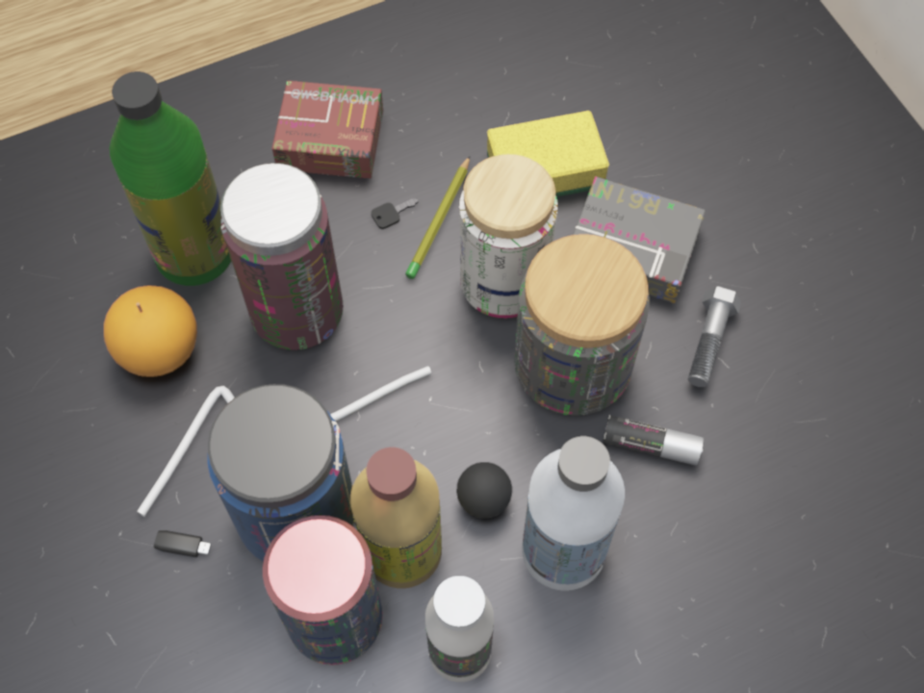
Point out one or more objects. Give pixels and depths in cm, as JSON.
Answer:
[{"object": "box", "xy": [645, 231], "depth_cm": 97.1}, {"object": "bottle", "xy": [572, 514], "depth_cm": 75.5}]

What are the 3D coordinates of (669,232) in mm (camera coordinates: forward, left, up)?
(970, -161, 89)

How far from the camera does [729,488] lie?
2.969 ft

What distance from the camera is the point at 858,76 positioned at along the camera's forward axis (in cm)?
107.6

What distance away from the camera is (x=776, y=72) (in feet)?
3.536

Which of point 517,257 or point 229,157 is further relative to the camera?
point 229,157

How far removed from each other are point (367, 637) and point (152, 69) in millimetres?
1523

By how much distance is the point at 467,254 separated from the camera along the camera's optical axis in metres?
0.909

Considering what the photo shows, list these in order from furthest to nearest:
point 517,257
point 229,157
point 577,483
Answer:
point 229,157, point 517,257, point 577,483

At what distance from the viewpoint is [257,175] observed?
846 mm

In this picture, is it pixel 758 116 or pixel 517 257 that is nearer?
pixel 517 257

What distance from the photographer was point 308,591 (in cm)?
74.6

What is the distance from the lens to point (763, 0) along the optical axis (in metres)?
1.115

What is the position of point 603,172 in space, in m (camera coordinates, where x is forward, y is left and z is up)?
(1.003, -0.114, 0.140)

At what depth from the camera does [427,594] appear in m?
0.870

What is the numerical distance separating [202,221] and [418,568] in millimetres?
300

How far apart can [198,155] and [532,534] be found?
1.140 feet

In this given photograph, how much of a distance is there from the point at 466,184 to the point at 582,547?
0.868 feet
